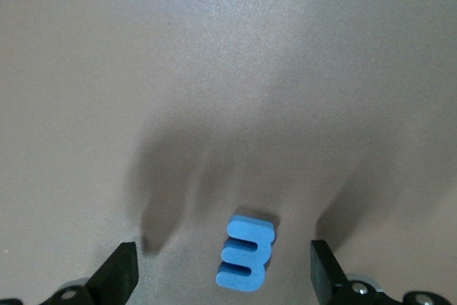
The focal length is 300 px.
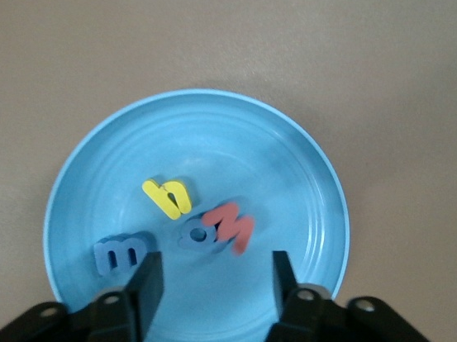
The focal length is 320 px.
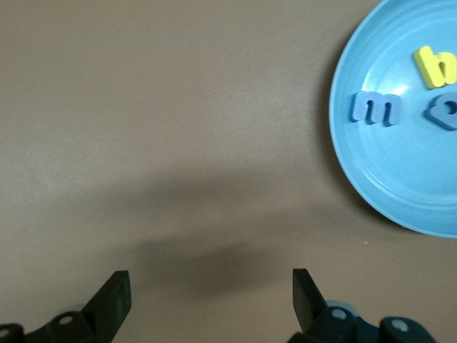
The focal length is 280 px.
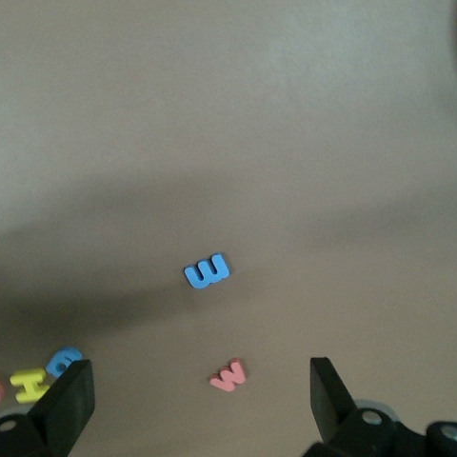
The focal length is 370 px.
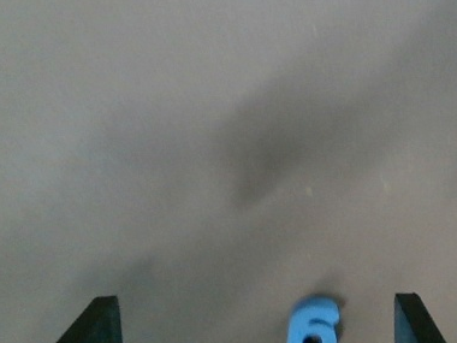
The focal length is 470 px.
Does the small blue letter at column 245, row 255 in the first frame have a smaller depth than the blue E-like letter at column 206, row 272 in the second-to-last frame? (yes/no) yes
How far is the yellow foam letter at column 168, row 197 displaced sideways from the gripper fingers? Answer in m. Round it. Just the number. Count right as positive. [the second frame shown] -0.04
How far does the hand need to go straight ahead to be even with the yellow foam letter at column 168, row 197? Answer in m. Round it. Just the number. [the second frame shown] 0.06
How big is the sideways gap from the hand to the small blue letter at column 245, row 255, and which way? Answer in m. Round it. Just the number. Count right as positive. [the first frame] +0.01
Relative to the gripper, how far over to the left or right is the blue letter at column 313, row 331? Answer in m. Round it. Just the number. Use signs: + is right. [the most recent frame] +0.02
